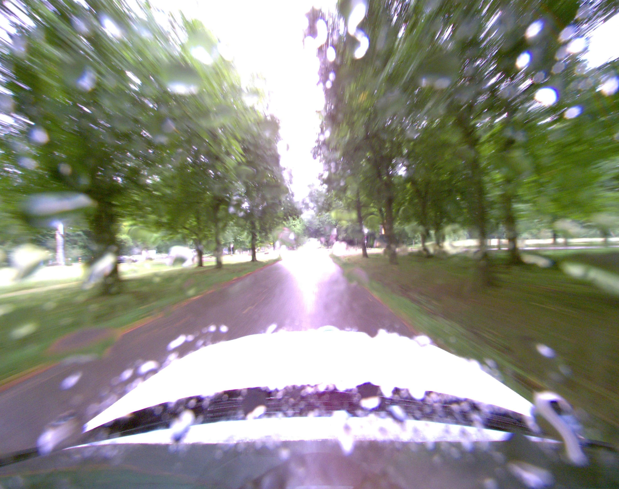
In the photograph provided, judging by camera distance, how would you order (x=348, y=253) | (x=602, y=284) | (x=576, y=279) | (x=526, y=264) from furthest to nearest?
1. (x=348, y=253)
2. (x=526, y=264)
3. (x=576, y=279)
4. (x=602, y=284)

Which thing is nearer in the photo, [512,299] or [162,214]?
[512,299]

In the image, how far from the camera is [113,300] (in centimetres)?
744

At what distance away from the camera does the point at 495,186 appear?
14662mm

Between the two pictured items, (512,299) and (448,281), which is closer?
(512,299)

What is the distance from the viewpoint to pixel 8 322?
5.72 metres

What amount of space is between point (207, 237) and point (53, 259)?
226 ft

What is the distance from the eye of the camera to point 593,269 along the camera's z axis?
890 centimetres

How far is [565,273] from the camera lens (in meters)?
9.04

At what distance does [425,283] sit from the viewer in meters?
9.43

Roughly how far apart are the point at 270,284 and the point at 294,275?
2.65 m

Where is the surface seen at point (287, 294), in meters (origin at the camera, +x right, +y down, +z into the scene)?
(-0.81, 1.55, 7.04)

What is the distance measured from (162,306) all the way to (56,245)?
89249 millimetres

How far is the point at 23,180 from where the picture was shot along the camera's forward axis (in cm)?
1020

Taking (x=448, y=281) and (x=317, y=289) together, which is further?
(x=448, y=281)

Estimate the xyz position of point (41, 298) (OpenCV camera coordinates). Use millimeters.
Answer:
(-11638, 2342, 9903)

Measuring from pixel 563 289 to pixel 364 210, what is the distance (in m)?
28.5

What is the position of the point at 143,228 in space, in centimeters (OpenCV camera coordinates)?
(-1320, -113, 1797)

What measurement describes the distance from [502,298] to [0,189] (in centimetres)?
1924

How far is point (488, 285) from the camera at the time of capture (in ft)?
24.5

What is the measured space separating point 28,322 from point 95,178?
189 inches

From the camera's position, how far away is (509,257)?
11883mm

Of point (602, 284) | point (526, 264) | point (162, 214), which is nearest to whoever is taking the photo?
point (602, 284)
